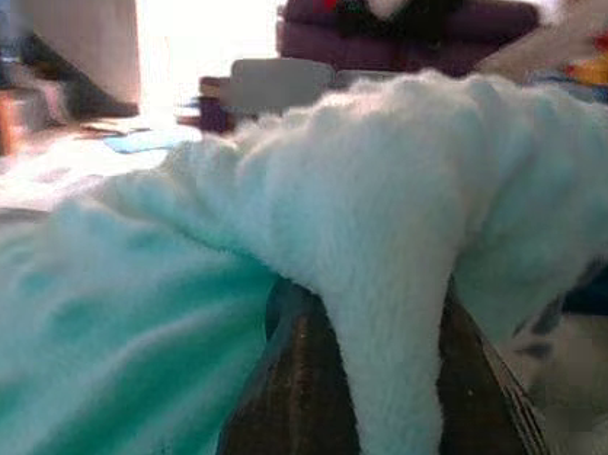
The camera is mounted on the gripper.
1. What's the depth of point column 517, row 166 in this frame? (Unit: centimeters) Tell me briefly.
From the lens, point column 517, row 166 is about 11.3 cm away.
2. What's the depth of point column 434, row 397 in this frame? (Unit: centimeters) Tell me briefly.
From the lens, point column 434, row 397 is about 6.1 cm away.
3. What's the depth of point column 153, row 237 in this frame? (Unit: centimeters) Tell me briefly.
From the lens, point column 153, row 237 is about 11.6 cm away.
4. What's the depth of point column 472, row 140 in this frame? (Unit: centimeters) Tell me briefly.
From the lens, point column 472, row 140 is about 10.2 cm away.
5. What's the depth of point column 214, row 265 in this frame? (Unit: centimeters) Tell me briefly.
From the lens, point column 214, row 265 is about 10.5 cm away.
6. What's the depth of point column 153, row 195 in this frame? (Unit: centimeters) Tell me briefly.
From the lens, point column 153, row 195 is about 12.6 cm away.
